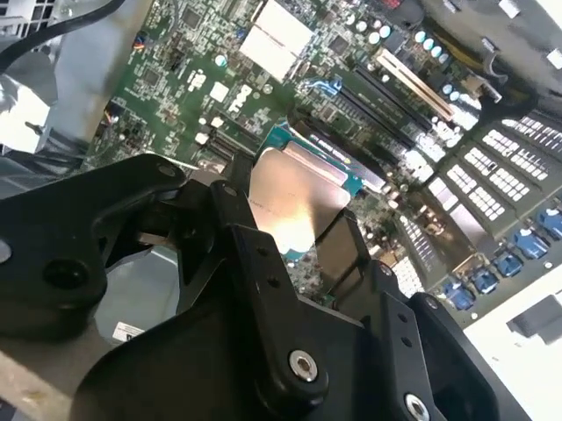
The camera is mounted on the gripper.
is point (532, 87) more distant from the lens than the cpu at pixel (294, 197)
Yes
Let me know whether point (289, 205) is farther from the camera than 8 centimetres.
Yes
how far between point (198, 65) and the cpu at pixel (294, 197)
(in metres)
My estimate is 0.198 metres.
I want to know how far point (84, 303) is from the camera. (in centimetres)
Around 5.9 centimetres.
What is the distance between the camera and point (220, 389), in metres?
I'd estimate 0.060 metres.
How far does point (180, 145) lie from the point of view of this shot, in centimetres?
Approximately 32.5 centimetres.
